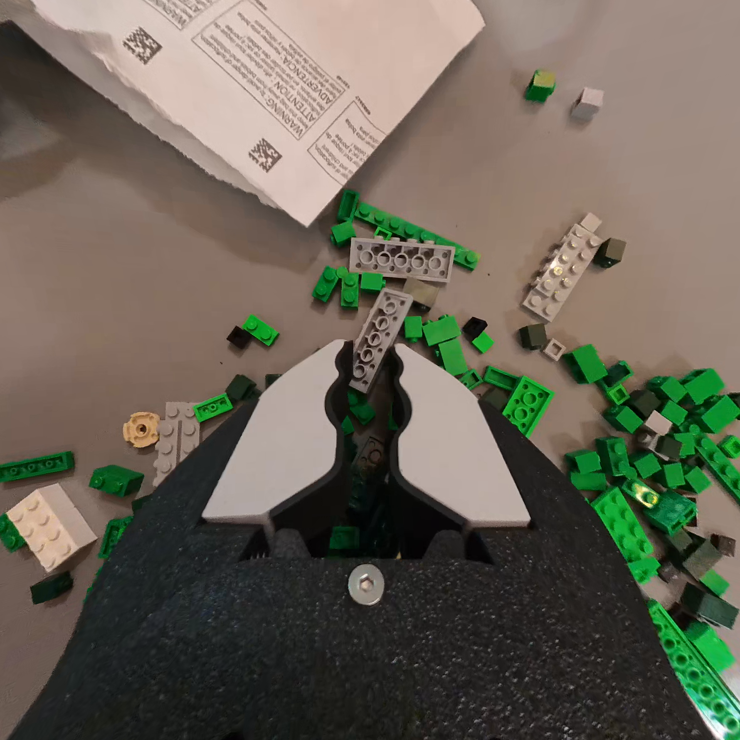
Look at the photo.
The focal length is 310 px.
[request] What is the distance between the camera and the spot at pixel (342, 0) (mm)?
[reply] around 138 mm
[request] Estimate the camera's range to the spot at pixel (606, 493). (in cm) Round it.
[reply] around 14 cm
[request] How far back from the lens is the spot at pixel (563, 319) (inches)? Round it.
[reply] around 6 in
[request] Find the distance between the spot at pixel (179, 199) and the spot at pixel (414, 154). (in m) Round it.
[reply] around 0.12 m
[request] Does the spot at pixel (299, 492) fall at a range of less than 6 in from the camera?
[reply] yes
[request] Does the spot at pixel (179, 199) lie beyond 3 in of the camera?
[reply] yes
